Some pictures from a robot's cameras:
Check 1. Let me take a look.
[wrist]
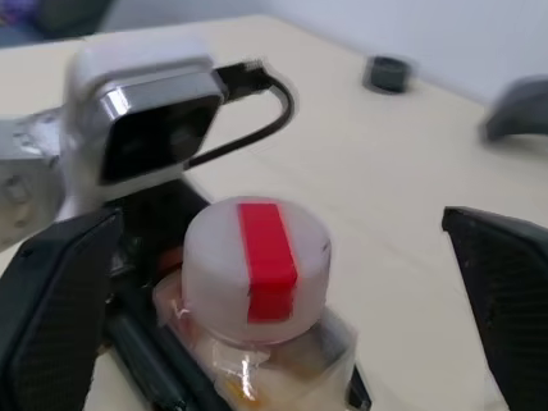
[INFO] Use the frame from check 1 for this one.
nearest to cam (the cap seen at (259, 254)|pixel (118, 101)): the cap seen at (259, 254)
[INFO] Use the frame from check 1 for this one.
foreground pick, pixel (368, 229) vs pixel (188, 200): pixel (188, 200)
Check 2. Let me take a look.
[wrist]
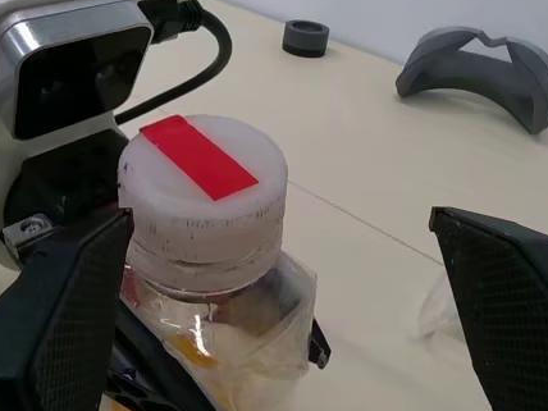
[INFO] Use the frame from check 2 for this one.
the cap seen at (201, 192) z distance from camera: 12 centimeters
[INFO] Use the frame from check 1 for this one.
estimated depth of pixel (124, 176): 18 centimeters
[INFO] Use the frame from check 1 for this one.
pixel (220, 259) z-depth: 12 centimeters
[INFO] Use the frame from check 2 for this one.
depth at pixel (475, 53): 63 centimeters
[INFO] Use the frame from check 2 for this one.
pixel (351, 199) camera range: 44 centimeters
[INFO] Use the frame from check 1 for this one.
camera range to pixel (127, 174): 18 centimeters
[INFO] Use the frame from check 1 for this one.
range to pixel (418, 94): 72 centimeters
